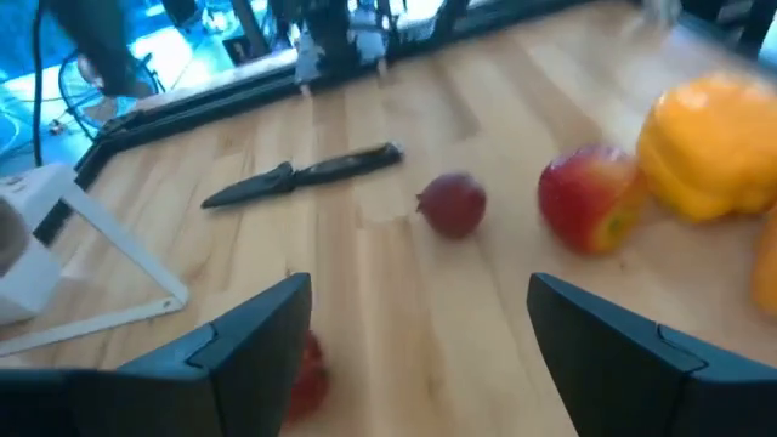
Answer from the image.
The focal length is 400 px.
How far left or right of the fingertips is the red fruit located at (452, 199)? Use inches.
1.2 inches right
how much left or right till im lined up with the slim black knife located at (276, 182)
Use inches.
4.8 inches left
How far ahead of the fingertips is the slim black knife located at (276, 182), measured along the gripper's pointing direction? Use inches.
10.9 inches
How far forward until the jaws are level with the red fruit located at (452, 199)? Use inches.
6.2 inches
